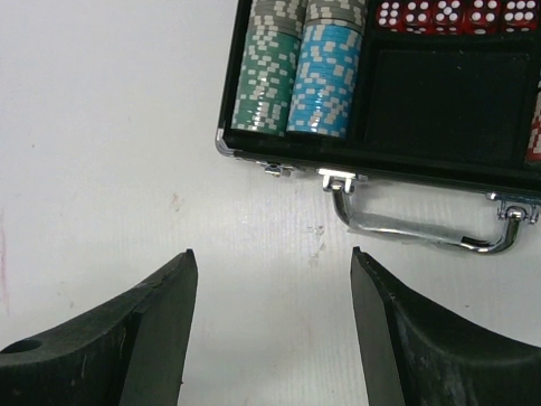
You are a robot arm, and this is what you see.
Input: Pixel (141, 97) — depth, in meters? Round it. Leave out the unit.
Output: 0.40
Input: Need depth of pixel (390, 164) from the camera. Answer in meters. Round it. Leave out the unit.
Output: 0.26
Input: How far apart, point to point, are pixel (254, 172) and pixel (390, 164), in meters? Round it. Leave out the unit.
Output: 0.12
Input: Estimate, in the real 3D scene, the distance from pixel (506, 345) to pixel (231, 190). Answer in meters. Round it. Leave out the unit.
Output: 0.29
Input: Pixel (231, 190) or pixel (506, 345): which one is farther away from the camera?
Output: pixel (231, 190)
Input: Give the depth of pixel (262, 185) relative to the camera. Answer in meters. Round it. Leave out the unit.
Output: 0.34
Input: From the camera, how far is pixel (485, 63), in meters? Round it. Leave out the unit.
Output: 0.26
